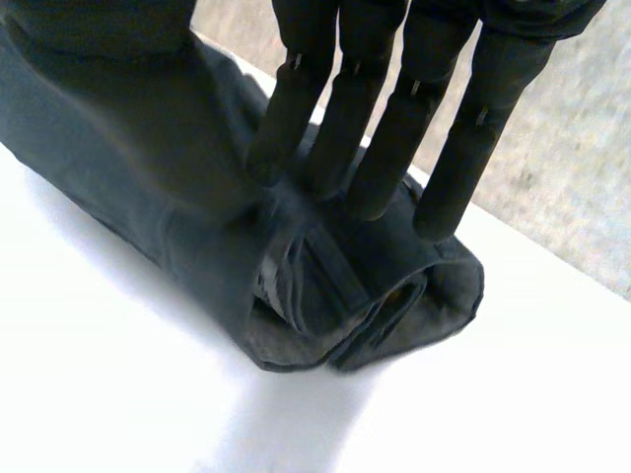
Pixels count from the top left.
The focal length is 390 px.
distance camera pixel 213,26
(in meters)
0.810 m
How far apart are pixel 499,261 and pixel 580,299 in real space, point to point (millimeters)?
107 mm
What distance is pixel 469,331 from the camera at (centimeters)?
32.2 cm
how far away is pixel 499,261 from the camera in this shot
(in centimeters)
46.6 cm
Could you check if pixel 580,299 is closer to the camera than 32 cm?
No
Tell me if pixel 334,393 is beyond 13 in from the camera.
No
